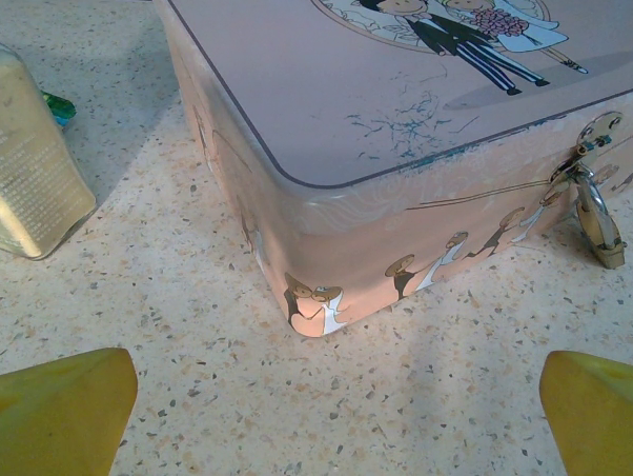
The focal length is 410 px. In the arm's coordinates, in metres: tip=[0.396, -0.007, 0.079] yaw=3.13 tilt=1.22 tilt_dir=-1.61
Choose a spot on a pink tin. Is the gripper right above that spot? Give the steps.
Pink tin: pixel (414, 129)
Going straight down, the gripper lands at: (319, 451)
Offset right in the picture ~ 0.023 m
Offset up in the picture ~ 0.070 m
Picture right, in the arm's axes = (cos(yaw), sin(yaw)) = (cos(3.13), sin(3.13)) = (-1.000, 0.012)
Picture up, in the arm's axes = (-sin(yaw), cos(yaw)) = (-0.012, -1.000)
Move = offset right * picture right + offset up * picture up = 0.023 * (-1.000, 0.012) + 0.070 * (-0.012, -1.000) = (-0.024, -0.070) m
Target = tip + move = (0.396, -0.007) + (-0.024, -0.070) = (0.372, -0.077) m
Distance to move = sqrt((-0.024)**2 + (-0.070)**2) = 0.074 m
Lined up (within 0.02 m)? 0.074 >= 0.02, so no
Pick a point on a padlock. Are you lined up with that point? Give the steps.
Padlock: pixel (598, 217)
Going straight down, the gripper lands at: (319, 451)
Offset right in the picture ~ 0.121 m
Offset up in the picture ~ 0.089 m
Picture right, in the arm's axes = (cos(yaw), sin(yaw)) = (cos(3.13), sin(3.13)) = (-1.000, 0.012)
Picture up, in the arm's axes = (-sin(yaw), cos(yaw)) = (-0.012, -1.000)
Move = offset right * picture right + offset up * picture up = 0.121 * (-1.000, 0.012) + 0.089 * (-0.012, -1.000) = (-0.122, -0.088) m
Target = tip + move = (0.396, -0.007) + (-0.122, -0.088) = (0.274, -0.095) m
Distance to move = sqrt((-0.122)**2 + (-0.088)**2) = 0.150 m
Lined up (within 0.02 m)? 0.150 >= 0.02, so no
